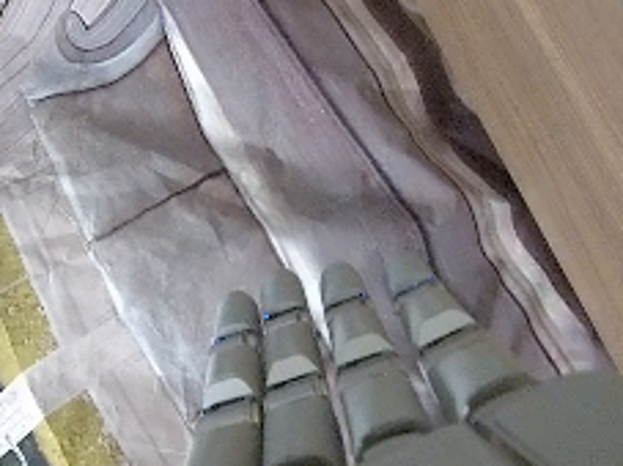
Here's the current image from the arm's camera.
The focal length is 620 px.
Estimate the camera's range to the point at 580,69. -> Close to 392 millimetres.
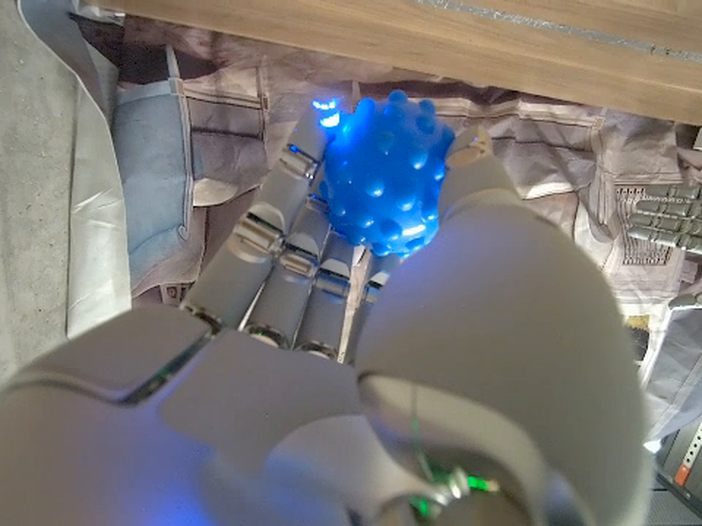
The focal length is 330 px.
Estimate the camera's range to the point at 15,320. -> Close to 510 millimetres.
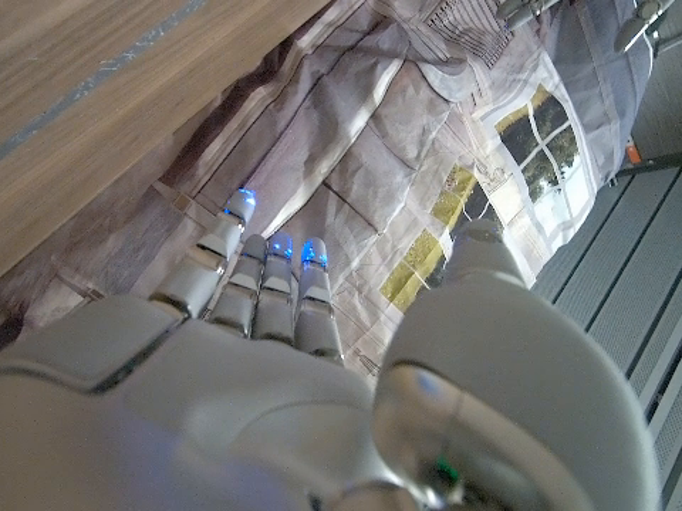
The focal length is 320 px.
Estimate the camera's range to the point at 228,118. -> Close to 529 millimetres.
